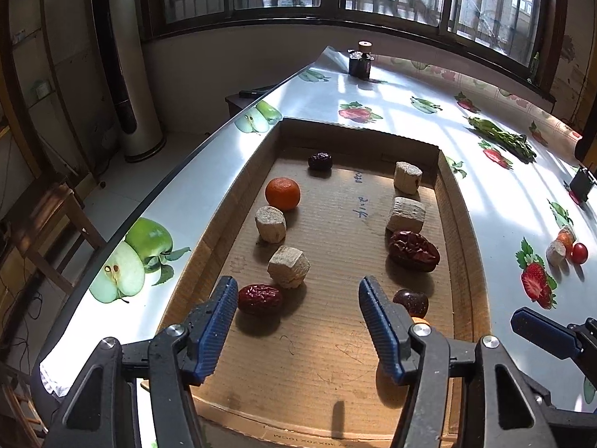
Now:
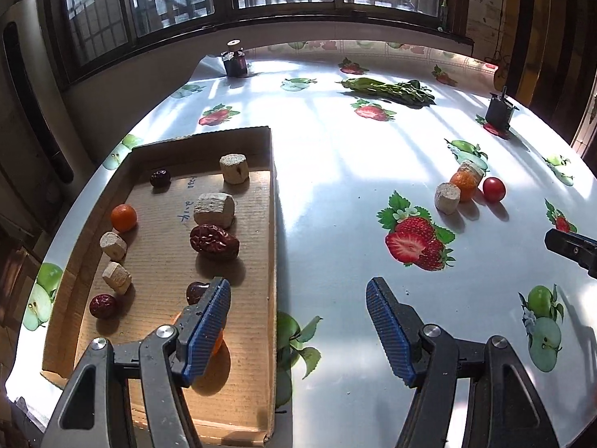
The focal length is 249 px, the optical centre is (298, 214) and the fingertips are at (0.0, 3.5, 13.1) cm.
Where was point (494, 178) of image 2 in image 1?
[582, 244]
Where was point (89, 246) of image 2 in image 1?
[231, 216]
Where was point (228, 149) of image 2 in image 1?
[393, 154]
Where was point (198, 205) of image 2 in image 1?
[399, 209]
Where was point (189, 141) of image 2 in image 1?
[355, 132]
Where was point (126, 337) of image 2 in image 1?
[292, 343]
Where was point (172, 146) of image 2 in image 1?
[334, 130]
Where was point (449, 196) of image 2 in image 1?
[560, 252]
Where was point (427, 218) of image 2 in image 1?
[542, 266]
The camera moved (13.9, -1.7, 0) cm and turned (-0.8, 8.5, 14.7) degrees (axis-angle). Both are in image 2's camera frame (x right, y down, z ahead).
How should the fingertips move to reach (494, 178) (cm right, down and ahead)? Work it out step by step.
In image 1: (582, 244)
Lens distortion: too large to triangulate
Depth ≈ 22.8 cm
Right of the camera ≈ 23.5 cm
Down from the camera ≈ -4.4 cm
From the fingertips = (right, down, depth) - fingertips = (23.5, -4.4, 22.8) - (0.0, 3.5, 13.1) = (23.5, -7.9, 9.7) cm
Between the fingers? no
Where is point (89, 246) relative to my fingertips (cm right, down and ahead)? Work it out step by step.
In image 1: (231, 216)
Lens distortion: too large to triangulate
Depth ≈ 19.4 cm
Right of the camera ≈ -22.4 cm
Down from the camera ≈ 3.3 cm
From the fingertips = (right, down, depth) - fingertips = (-22.4, 3.3, 19.4) - (0.0, 3.5, 13.1) = (-22.4, -0.2, 6.3) cm
Between the fingers? no
